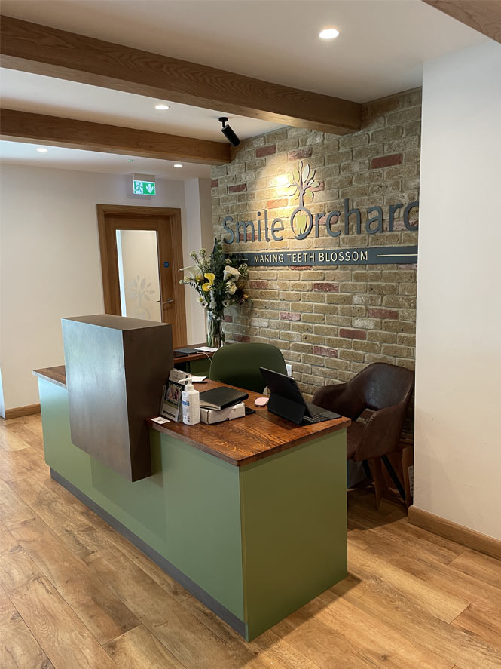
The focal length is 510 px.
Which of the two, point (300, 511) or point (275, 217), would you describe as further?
point (275, 217)

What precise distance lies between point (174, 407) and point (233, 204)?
2.56m

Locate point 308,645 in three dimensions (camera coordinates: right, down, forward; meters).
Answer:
(0.23, 1.25, 2.04)

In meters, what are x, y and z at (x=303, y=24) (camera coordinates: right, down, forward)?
(0.22, -1.31, 2.15)

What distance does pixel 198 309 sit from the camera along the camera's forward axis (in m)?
6.49

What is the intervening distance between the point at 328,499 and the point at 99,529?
148 centimetres

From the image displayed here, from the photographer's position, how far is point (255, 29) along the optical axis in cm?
217

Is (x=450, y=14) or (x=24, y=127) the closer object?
(x=450, y=14)

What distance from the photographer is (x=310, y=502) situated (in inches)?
89.6

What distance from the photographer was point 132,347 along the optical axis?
7.68 feet

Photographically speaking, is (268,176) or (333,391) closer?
(333,391)

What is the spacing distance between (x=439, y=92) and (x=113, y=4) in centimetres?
162

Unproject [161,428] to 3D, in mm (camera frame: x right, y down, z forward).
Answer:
(-406, 426, 2324)

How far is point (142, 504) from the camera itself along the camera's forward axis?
8.66 ft

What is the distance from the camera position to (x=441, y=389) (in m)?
2.77

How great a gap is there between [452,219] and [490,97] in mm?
572

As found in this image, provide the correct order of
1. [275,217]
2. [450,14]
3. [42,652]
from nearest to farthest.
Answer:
1. [450,14]
2. [42,652]
3. [275,217]

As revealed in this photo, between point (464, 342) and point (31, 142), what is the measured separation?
313 centimetres

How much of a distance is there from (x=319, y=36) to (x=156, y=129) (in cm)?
193

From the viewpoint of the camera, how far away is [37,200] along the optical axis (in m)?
5.23

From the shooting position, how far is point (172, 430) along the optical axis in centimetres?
227

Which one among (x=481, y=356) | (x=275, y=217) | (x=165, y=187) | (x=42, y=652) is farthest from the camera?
(x=165, y=187)

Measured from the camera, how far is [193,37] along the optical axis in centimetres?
224
